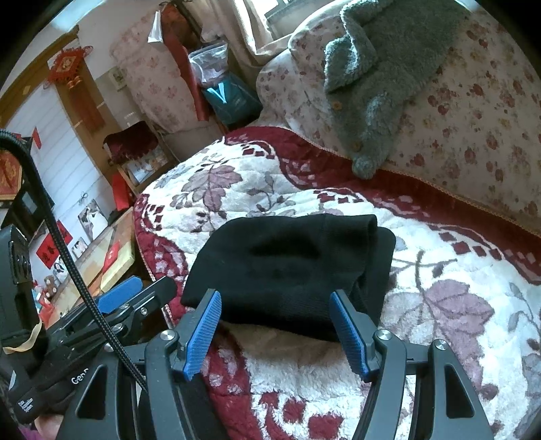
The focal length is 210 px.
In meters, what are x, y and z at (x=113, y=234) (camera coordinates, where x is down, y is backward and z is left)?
(-0.014, -0.846, 0.813)

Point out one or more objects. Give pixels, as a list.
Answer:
- pants (287, 267)
- black cable (57, 237)

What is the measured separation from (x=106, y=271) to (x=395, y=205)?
817mm

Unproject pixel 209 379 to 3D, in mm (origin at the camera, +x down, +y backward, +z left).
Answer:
(160, -187, 69)

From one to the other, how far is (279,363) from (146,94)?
1.67 m

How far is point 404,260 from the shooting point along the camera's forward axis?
0.708 feet

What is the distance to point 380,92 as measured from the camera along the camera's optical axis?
0.961ft

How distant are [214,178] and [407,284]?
44.0cm

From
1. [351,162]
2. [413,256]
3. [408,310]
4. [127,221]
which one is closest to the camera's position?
[408,310]

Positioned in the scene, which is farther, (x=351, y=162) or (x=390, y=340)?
(x=351, y=162)

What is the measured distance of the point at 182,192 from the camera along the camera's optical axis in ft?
1.51

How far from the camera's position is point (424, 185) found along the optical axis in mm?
311

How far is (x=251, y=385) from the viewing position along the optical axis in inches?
6.65

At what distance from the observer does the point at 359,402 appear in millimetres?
124

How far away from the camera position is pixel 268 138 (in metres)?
0.52

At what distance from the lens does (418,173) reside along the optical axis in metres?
0.32

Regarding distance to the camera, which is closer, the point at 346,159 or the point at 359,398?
the point at 359,398

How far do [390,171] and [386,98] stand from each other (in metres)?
0.16
